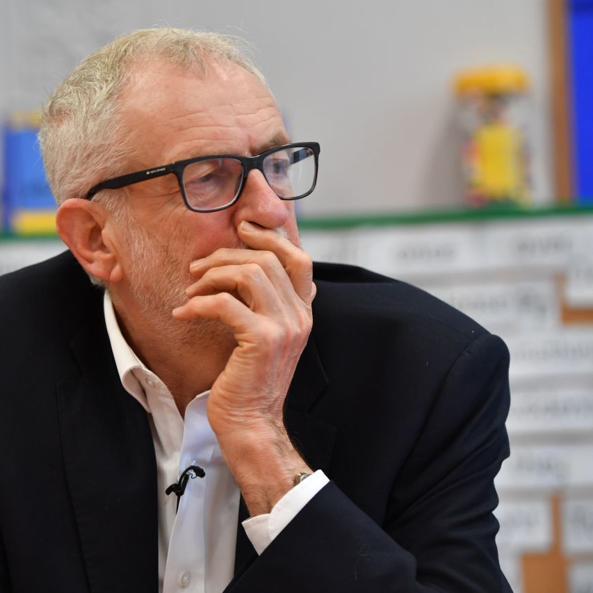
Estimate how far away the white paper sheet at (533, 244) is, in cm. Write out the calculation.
Endpoints: (486, 244), (592, 239)
Physical span ≈ 29.5 cm
Apparent span = √((592 − 486)² + (244 − 239)²) = 106 px
Focal length ≈ 1800 px
Distance from the camera = focal length × physical span / apparent span = 1800 × 29.5 / 106 = 500.9 cm
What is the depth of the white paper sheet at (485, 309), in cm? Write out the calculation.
Endpoints: (426, 290), (554, 282)
Physical span ≈ 35.6 cm
Apparent span = √((554 − 426)² + (290 − 282)²) = 128 px
Distance from the camera = focal length × physical span / apparent span = 1800 × 35.6 / 128 = 500.6 cm
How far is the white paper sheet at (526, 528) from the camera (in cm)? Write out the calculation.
Endpoints: (494, 514), (551, 514)
Physical span ≈ 15.6 cm
Apparent span = 551 − 494 = 57 px
Distance from the camera = focal length × physical span / apparent span = 1800 × 15.6 / 57 = 492.6 cm
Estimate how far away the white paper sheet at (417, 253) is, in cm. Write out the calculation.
Endpoints: (354, 255), (481, 249)
Physical span ≈ 35.9 cm
Apparent span = √((481 − 354)² + (255 − 249)²) = 127 px
Distance from the camera = focal length × physical span / apparent span = 1800 × 35.9 / 127 = 508.8 cm
